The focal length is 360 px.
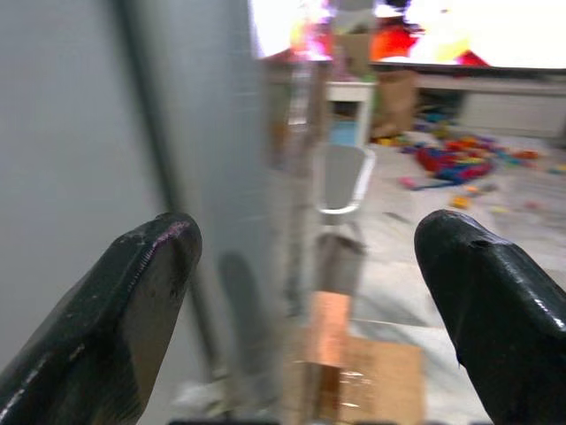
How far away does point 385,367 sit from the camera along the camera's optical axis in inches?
36.11

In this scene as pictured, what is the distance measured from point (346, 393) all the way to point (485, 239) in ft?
3.010

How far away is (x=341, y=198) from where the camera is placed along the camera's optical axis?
0.884 meters

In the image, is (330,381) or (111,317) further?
(330,381)

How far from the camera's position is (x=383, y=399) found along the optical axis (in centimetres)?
86.2

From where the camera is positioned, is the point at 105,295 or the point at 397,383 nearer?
the point at 105,295

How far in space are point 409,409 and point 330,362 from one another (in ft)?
0.837

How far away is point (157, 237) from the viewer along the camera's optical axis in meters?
0.076

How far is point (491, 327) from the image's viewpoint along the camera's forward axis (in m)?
0.070

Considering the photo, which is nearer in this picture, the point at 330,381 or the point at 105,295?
the point at 105,295

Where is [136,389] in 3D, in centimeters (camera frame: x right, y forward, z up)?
(-2.9, 6.9, -3.4)

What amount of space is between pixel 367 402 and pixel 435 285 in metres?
0.901

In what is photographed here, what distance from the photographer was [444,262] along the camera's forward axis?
0.084m

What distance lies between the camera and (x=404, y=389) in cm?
87.9

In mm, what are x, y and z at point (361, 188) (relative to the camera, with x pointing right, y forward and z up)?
(189, 908, 61)

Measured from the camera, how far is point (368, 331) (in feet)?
3.249

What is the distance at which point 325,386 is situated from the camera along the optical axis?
804 mm

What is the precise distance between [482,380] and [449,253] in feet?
0.088

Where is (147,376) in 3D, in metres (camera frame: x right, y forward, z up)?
(-0.029, 0.073, -0.034)

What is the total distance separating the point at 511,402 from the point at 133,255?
0.077m

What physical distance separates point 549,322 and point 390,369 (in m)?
0.956
